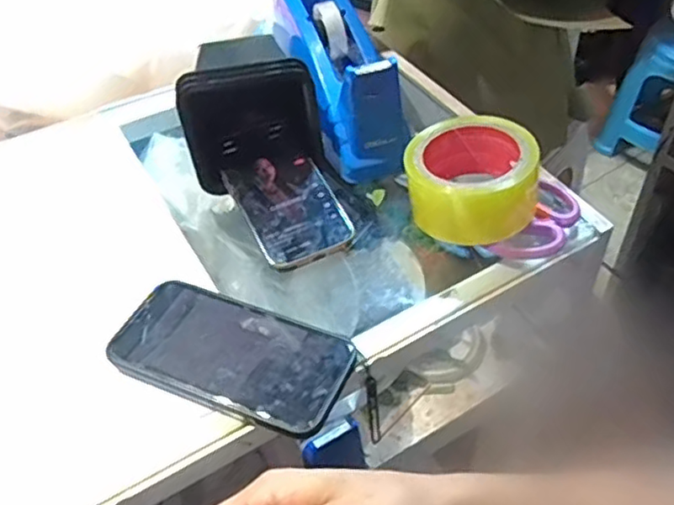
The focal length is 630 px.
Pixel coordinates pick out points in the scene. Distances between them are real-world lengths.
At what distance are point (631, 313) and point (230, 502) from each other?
92.7cm

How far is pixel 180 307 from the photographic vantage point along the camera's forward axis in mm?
460

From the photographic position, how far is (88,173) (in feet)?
2.057

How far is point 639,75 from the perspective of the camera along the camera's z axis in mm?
1613

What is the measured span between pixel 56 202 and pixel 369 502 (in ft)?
1.513

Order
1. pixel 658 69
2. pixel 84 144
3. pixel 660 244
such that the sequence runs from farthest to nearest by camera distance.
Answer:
pixel 658 69, pixel 660 244, pixel 84 144

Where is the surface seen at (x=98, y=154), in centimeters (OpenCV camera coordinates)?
(-22.5, -9.4, 63.6)

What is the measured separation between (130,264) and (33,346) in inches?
3.63

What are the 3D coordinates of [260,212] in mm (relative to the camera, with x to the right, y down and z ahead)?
(-59, -32, 512)

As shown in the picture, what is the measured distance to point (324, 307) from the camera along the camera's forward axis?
1.755 feet

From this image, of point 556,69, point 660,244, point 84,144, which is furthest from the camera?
point 660,244

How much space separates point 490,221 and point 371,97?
0.139 meters

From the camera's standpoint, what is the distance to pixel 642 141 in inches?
64.34

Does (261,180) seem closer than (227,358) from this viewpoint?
No

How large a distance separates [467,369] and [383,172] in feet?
0.667

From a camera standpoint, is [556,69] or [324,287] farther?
[556,69]

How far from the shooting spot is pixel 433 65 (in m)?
0.789

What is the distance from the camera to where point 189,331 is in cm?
44.6

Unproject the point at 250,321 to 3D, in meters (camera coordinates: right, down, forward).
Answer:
(-0.059, 0.048, 0.447)

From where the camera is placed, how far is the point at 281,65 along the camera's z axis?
50.6 cm

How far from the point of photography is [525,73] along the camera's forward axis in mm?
801

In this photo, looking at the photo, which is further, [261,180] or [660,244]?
[660,244]

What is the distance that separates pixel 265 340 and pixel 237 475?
17.3cm
